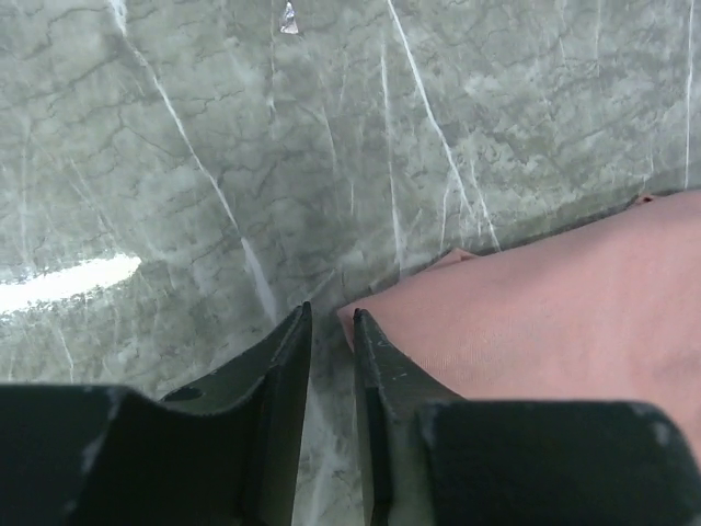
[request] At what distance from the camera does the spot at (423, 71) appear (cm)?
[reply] 18.4cm
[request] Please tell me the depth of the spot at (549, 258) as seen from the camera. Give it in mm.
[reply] 185mm
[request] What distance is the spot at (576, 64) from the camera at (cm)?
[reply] 21.7cm
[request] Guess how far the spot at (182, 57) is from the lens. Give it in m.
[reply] 0.148m
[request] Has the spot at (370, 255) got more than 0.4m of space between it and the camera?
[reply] no
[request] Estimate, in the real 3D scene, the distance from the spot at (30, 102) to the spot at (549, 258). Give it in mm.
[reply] 199mm
